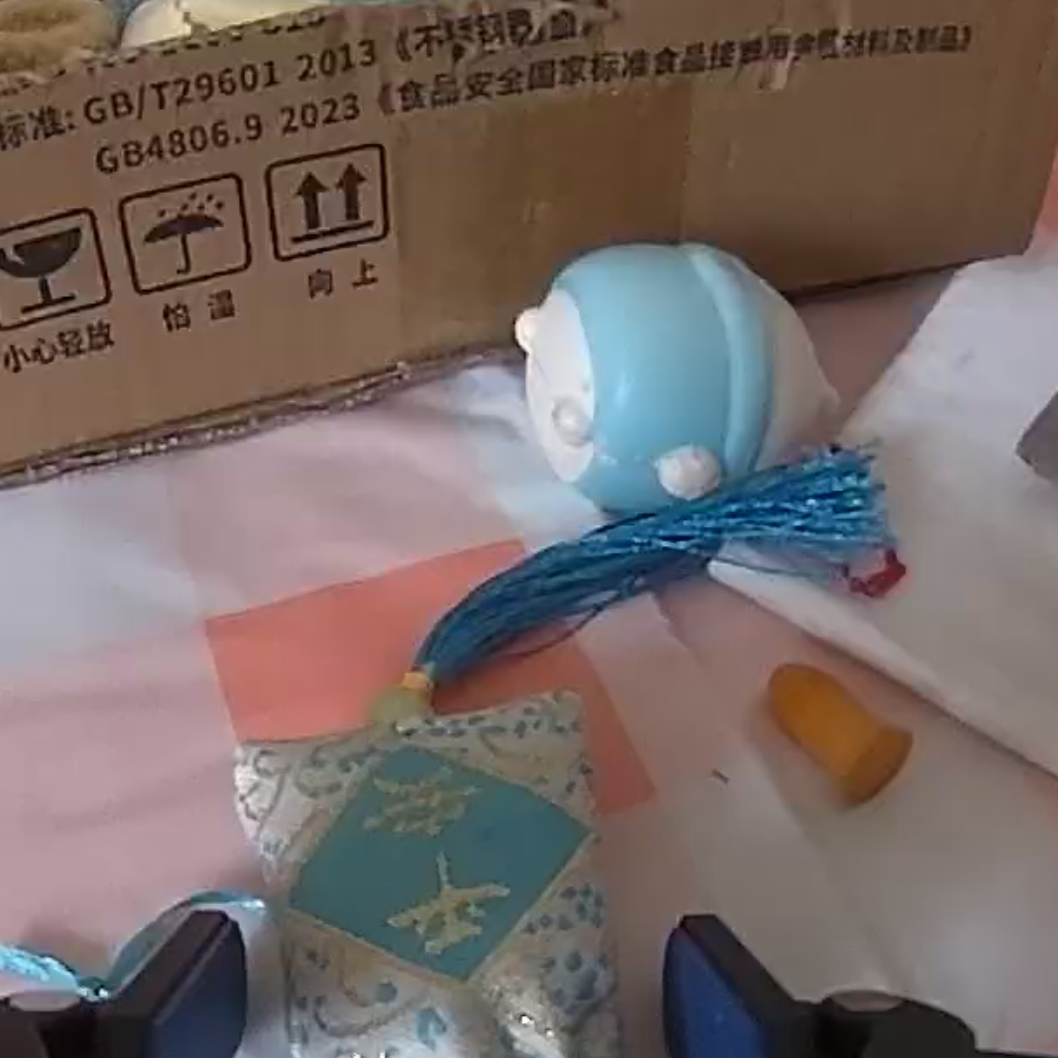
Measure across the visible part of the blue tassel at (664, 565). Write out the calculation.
Real size ≈ 7.9 cm
Endpoints: (418, 647), (881, 494)
Size in the image = √((881 - 418)² + (647 - 494)²) = 488 px
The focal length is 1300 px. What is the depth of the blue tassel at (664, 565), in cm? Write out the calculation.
Distance = focal length · real size / size in the image = 1300 · 7.9 / 488 = 21.0 cm
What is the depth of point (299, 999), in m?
0.144
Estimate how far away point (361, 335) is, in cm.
22.9
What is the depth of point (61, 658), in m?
0.204
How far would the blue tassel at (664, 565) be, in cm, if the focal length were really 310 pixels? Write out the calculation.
Distance = focal length · real size / size in the image = 310 · 7.9 / 488 = 5.0 cm
